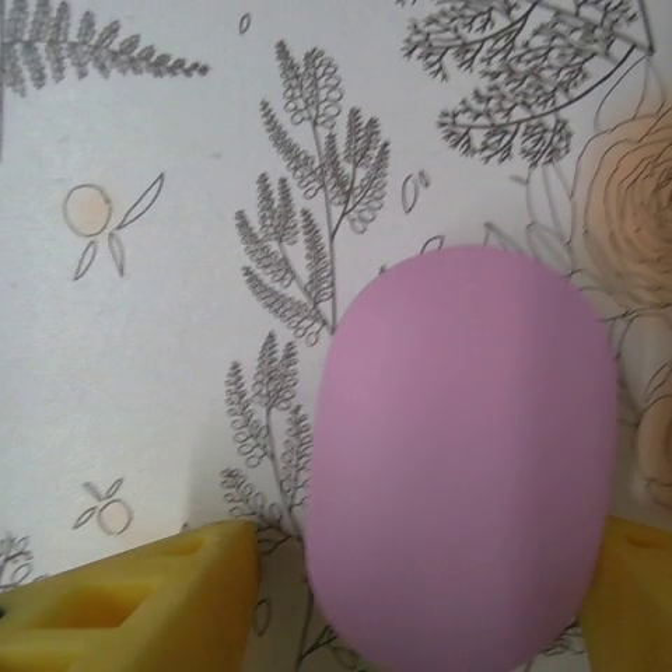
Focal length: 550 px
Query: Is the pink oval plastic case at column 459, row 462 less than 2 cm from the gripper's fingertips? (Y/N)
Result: N
